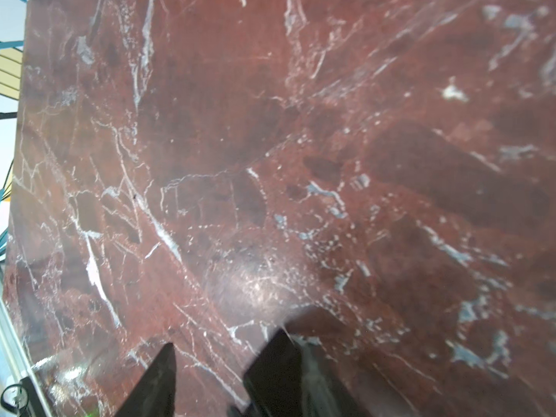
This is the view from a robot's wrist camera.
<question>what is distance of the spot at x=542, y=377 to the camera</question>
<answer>9.6 centimetres</answer>
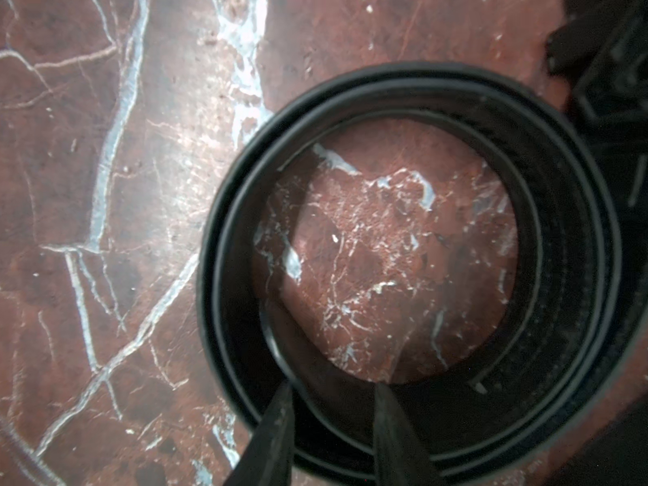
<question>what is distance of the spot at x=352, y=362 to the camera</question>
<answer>12.9 centimetres</answer>
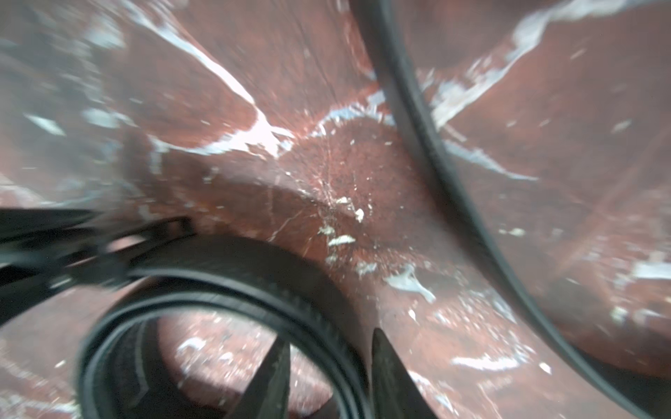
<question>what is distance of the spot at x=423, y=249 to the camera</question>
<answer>11.0 centimetres</answer>
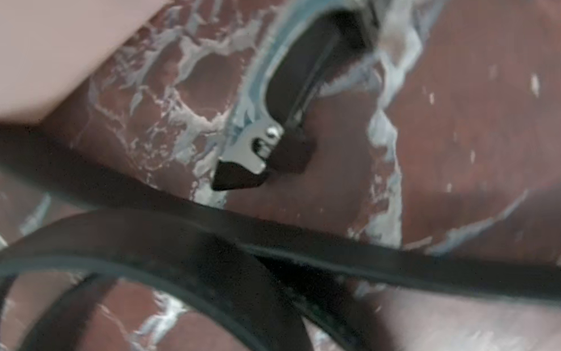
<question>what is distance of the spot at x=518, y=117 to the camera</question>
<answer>12.1 centimetres</answer>
